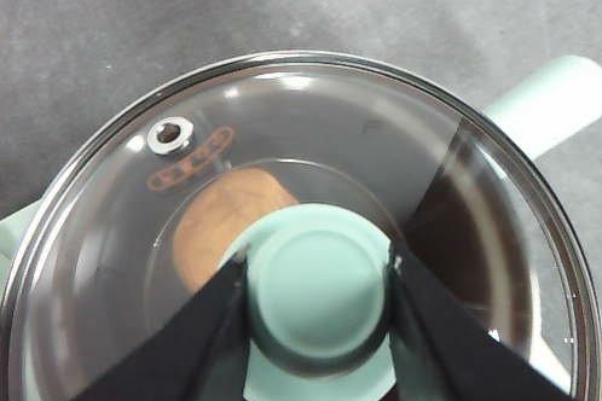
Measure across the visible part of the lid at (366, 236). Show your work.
True size ≈ 14.9 cm
Edge pixels: (27, 236), (574, 236)
Size in the image = 574 − 27 = 547 px
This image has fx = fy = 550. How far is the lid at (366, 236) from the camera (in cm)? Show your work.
Depth = focal length × true size ÷ size in the image = 550 × 14.9 ÷ 547 = 15.0 cm
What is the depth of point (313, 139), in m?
0.171
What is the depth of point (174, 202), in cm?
16.2
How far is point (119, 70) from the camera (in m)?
0.330
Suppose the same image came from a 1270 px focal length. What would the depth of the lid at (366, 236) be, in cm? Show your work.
Depth = focal length × true size ÷ size in the image = 1270 × 14.9 ÷ 547 = 34.6 cm
